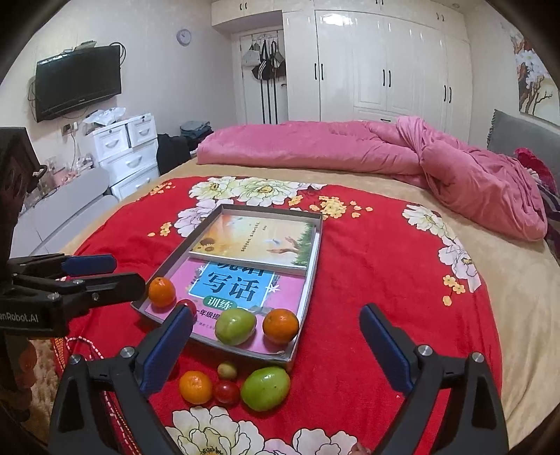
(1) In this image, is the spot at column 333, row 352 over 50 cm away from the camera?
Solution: no
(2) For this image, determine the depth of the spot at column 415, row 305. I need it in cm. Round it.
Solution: 25 cm
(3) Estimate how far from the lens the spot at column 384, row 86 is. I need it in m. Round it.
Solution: 1.74 m
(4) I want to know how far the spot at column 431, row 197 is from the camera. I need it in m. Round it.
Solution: 0.55 m
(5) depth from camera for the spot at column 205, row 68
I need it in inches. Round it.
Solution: 78 in
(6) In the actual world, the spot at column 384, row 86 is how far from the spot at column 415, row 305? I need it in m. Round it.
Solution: 2.64 m
